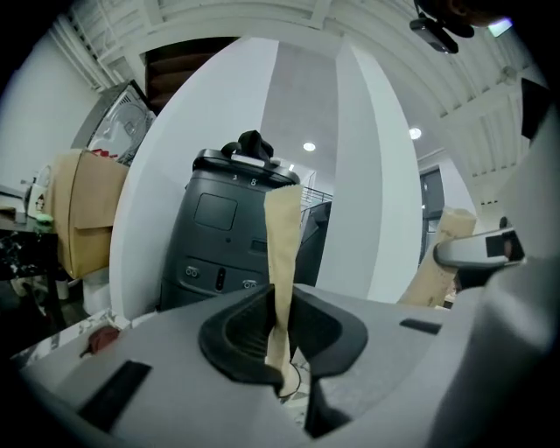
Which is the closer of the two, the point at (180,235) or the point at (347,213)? Closer: the point at (347,213)
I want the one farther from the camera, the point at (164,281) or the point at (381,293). The point at (164,281) is the more distant one.
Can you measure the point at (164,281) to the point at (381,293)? Looks like 29.4 inches.
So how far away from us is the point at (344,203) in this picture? Its depth is about 16.0 inches.
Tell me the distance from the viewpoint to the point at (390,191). Approximately 10.1 inches.
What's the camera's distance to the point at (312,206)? Somewhere near 37.0 inches.
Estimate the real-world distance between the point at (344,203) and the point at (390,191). ~6.3 inches
